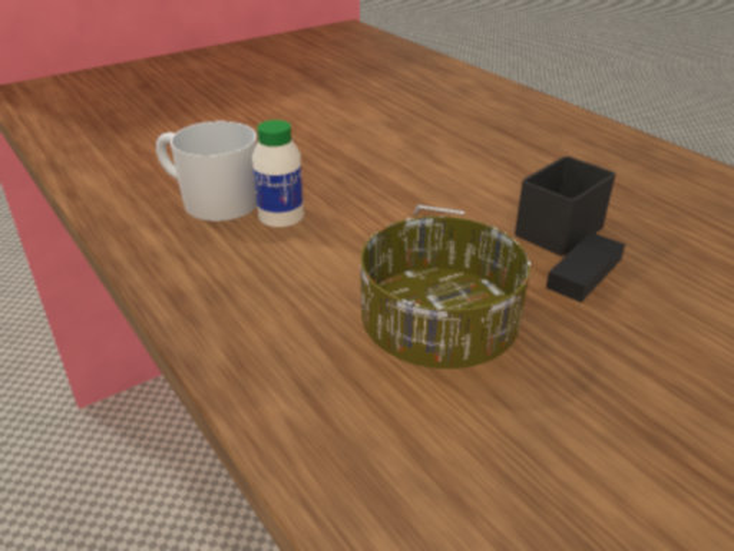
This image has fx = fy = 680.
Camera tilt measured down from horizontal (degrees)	35 degrees
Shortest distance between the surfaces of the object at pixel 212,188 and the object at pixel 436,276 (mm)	169 mm
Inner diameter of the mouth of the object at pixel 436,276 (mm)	121 mm
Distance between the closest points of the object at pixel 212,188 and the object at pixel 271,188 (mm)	5 mm
